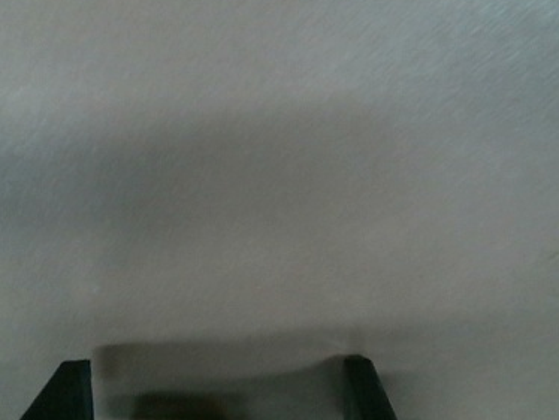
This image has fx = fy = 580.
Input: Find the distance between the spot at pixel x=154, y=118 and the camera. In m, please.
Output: Approximately 0.146 m.
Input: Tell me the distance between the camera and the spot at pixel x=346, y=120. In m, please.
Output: Approximately 0.144 m.
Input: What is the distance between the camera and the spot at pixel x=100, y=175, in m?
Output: Approximately 0.149 m.
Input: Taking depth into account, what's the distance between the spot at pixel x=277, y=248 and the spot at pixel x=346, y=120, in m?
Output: Approximately 0.037 m.
